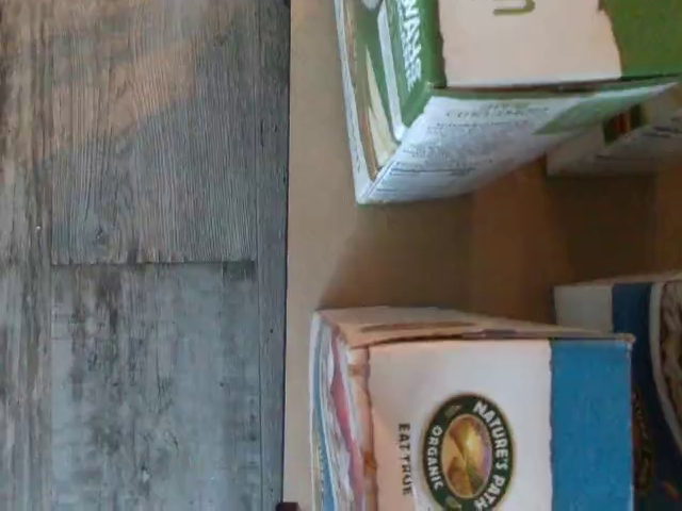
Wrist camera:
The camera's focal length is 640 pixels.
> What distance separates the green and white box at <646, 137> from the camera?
Looks like 0.259m.
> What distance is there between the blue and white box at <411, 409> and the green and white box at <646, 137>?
I'd say 0.176m.
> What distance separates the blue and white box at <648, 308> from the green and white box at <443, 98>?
~0.141m
